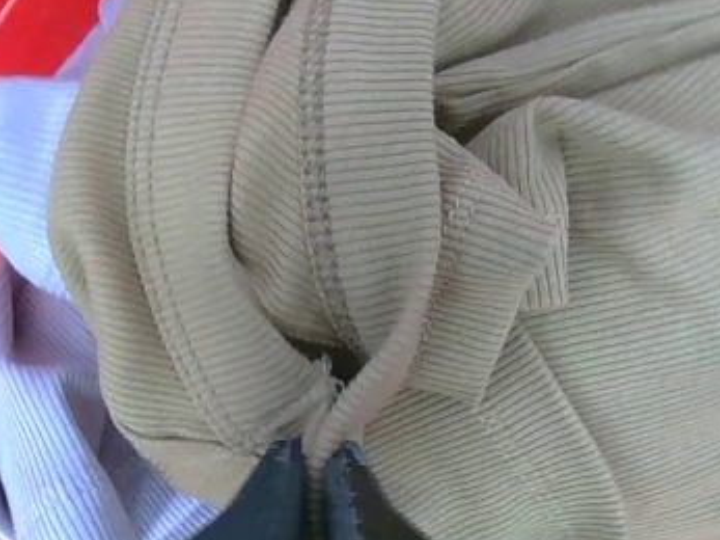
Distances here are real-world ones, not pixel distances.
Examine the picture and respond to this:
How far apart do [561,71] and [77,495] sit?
122 mm

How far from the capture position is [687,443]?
15.4cm

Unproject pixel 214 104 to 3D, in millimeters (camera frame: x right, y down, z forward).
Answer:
(-23, -26, 130)

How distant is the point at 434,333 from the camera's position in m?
0.14

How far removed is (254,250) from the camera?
0.13 metres

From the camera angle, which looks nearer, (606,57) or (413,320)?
(413,320)

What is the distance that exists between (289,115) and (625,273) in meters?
0.07

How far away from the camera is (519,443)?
0.15 m

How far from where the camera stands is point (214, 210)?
13.1 centimetres

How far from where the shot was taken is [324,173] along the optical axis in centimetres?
12.6

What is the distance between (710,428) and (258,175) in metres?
0.10

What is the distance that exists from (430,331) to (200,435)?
4.4 cm

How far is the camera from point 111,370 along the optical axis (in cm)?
13.7

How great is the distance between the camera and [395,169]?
0.13 m

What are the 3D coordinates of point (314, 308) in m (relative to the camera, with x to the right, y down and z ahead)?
(-0.008, 0.006, 0.134)

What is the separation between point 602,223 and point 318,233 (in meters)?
0.05

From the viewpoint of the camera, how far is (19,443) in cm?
15.9

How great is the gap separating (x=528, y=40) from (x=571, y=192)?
0.098ft

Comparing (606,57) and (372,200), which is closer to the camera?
(372,200)

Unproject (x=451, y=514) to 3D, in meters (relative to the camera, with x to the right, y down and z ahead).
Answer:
(0.018, 0.048, 0.156)

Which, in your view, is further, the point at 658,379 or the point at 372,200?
the point at 658,379
